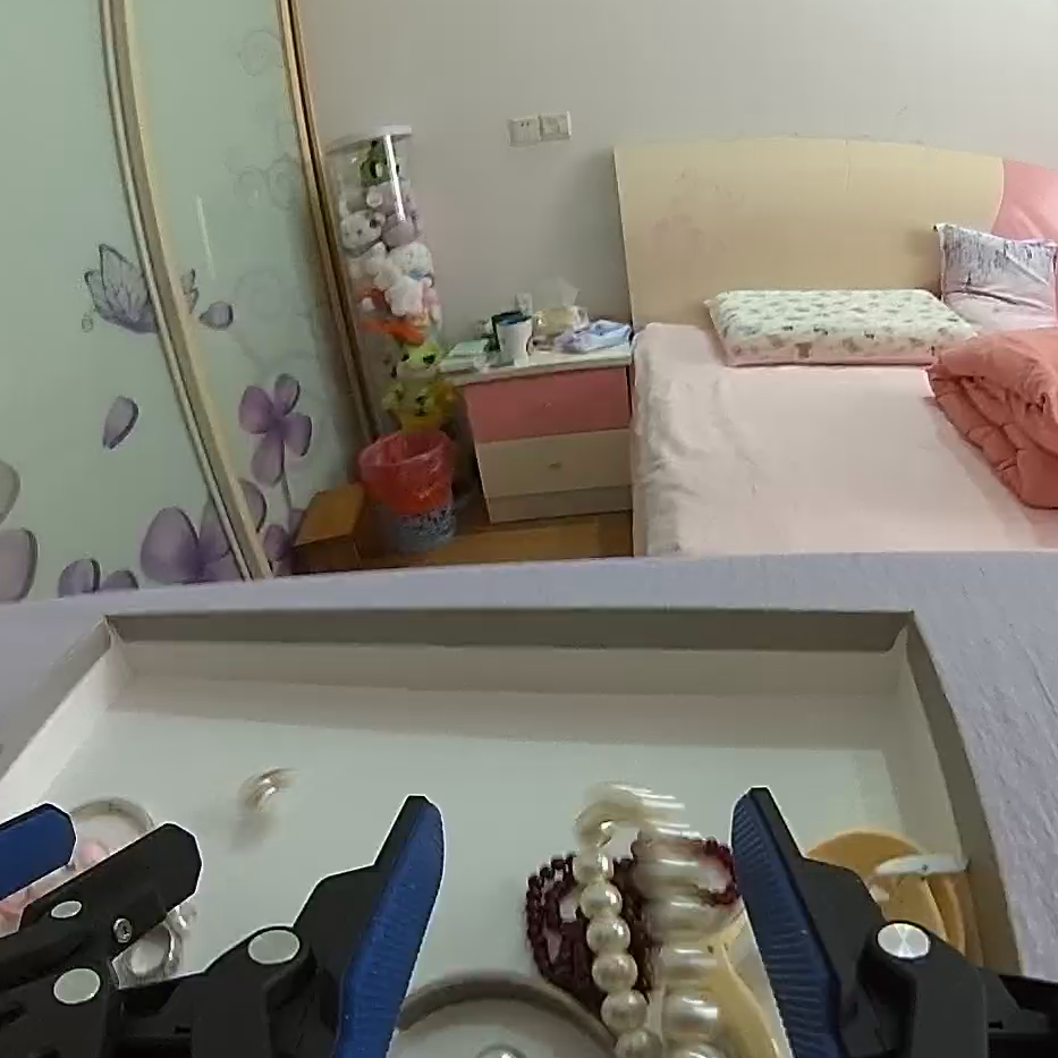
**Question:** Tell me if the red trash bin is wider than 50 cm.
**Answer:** No.

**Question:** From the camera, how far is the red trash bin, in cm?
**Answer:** 176.7 cm.

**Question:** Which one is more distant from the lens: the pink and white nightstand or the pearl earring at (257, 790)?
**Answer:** The pink and white nightstand.

